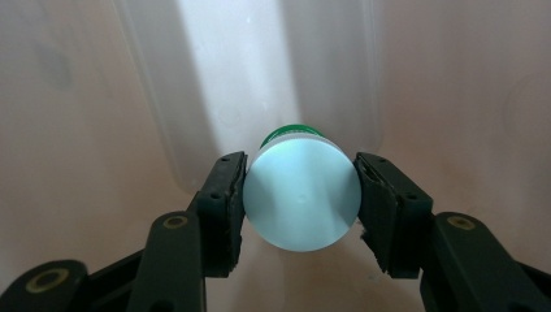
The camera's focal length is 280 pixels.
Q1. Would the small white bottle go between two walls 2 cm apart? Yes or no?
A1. no

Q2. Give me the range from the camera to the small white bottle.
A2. 8.8 cm

